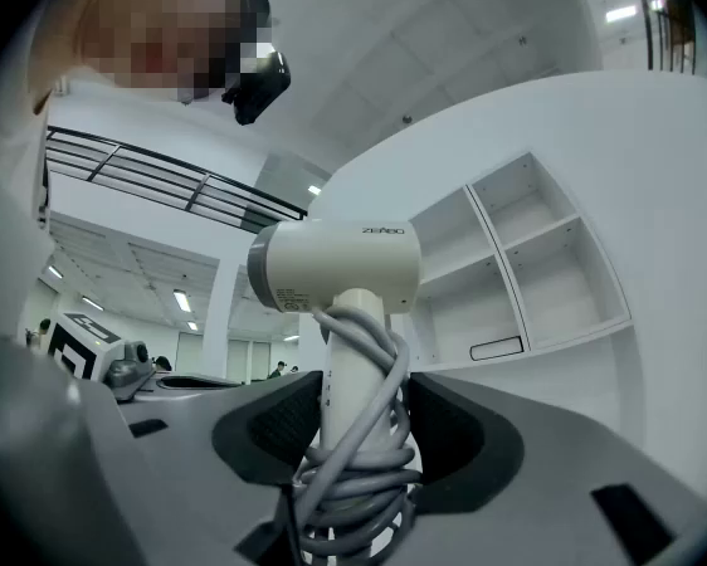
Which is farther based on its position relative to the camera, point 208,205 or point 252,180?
point 252,180

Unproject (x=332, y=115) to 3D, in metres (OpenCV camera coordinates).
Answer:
(-0.469, -3.249, 3.003)

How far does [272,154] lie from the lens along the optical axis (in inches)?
120.35

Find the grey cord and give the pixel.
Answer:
[346, 502]

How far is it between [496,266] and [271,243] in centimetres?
71.3

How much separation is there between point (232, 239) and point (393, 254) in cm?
239.8

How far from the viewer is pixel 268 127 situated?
2757 mm

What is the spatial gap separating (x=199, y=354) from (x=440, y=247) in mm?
6835

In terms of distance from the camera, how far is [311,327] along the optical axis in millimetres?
1925

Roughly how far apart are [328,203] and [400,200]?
1.211 meters

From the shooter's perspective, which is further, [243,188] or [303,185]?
[303,185]

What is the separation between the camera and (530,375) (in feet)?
1.559

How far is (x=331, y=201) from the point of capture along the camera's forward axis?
2.124 meters

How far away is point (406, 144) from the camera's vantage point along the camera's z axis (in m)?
1.298

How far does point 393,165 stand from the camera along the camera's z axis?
1.369 m

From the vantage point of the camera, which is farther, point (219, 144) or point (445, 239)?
point (219, 144)

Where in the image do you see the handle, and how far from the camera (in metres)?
(344, 345), 0.090 metres

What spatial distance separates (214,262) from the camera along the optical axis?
1.876m

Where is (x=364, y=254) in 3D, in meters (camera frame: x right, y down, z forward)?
(0.006, -0.016, 0.107)
